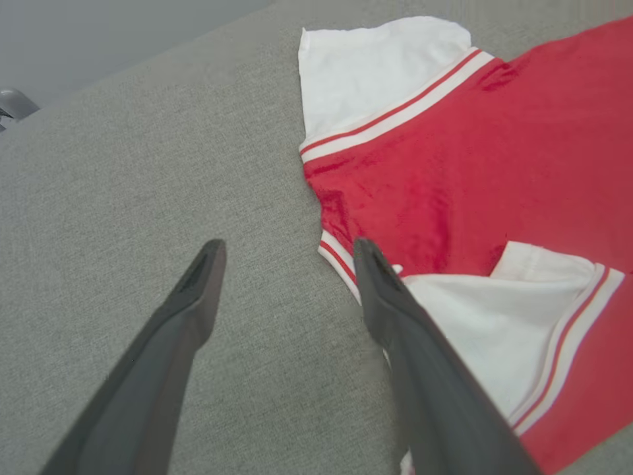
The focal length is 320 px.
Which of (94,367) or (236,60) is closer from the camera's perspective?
(94,367)

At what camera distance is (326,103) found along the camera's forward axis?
25.8 centimetres

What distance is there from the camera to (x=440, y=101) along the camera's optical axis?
25.2 cm

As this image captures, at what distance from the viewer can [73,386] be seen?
0.651ft

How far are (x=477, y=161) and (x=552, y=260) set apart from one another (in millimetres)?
81

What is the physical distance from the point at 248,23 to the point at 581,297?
35.9cm

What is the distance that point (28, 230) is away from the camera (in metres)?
0.239

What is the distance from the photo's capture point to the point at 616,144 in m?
0.244

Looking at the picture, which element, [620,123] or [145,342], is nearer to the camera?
[145,342]

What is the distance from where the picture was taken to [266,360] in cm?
20.3

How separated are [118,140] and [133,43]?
35.3 centimetres

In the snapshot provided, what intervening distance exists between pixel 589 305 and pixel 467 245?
0.236ft

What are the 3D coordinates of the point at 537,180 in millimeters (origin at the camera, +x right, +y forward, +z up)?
(150, 235, 39)

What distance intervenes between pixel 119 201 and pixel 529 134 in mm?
314

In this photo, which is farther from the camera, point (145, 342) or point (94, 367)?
point (94, 367)

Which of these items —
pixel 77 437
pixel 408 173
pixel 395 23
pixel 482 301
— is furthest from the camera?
pixel 395 23

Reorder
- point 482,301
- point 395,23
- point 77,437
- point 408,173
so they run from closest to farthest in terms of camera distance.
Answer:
point 77,437 → point 482,301 → point 408,173 → point 395,23

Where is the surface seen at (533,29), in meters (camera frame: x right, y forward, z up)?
(0.187, 0.286, 0.180)

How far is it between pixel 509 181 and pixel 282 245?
16.2 cm

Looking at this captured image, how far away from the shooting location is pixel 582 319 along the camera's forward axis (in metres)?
0.200

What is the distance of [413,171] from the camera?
0.234 metres

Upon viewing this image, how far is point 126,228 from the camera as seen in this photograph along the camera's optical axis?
0.233 meters

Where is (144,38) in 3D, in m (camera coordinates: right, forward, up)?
(-0.283, 0.489, 0.332)
